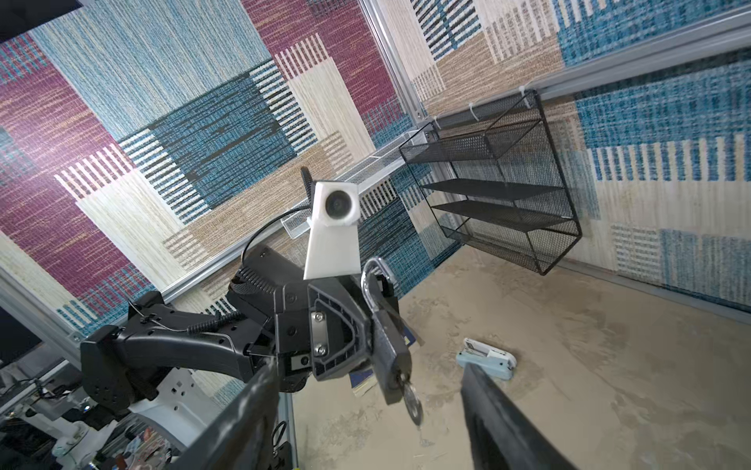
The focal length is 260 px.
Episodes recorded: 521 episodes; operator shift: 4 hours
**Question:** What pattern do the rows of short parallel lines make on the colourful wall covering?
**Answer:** Stripes

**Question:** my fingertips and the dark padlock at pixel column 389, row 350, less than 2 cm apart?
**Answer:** no

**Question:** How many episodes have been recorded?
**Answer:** 521 episodes

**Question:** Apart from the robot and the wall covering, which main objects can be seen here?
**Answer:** A padlock with a key, a light blue stapler and a black mesh rack are in view.

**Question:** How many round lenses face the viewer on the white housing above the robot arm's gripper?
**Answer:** Just one

